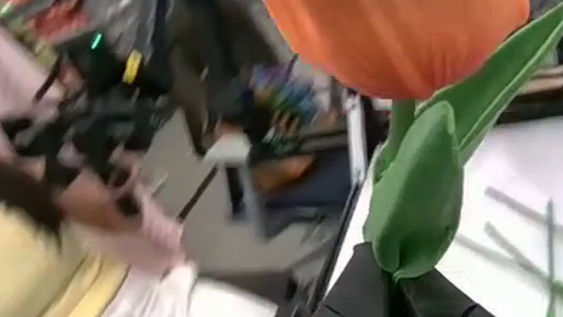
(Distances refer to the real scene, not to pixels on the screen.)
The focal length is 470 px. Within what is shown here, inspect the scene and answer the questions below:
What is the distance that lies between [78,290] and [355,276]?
2.472 ft

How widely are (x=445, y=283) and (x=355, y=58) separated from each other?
4.2cm

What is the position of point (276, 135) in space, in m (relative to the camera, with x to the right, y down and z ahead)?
(-0.007, -0.048, 0.999)

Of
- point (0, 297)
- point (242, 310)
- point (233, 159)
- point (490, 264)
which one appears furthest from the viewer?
point (233, 159)

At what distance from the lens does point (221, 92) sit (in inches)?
36.05

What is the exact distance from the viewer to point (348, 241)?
683mm

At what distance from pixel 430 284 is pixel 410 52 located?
40mm

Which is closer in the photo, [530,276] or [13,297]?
[530,276]

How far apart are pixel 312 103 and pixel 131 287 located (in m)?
0.866

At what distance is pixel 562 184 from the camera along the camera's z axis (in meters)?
0.593

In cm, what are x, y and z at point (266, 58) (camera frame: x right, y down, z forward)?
(-4.7, -35.2, 167.5)

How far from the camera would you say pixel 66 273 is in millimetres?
731

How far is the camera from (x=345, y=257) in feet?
2.148

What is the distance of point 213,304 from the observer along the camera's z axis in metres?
0.825

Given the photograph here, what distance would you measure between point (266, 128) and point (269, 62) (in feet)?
2.349

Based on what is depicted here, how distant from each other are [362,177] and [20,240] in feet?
1.713

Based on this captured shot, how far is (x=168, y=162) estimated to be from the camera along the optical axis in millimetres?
3559

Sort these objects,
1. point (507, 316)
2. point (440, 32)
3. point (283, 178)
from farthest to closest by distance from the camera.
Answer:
1. point (283, 178)
2. point (507, 316)
3. point (440, 32)

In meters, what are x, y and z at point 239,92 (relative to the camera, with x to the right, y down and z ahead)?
(-0.078, -0.125, 0.917)

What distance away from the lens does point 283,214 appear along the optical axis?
1.462m

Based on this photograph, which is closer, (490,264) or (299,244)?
(490,264)

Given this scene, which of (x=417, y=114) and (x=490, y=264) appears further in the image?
(x=490, y=264)

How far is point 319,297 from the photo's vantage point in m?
0.614
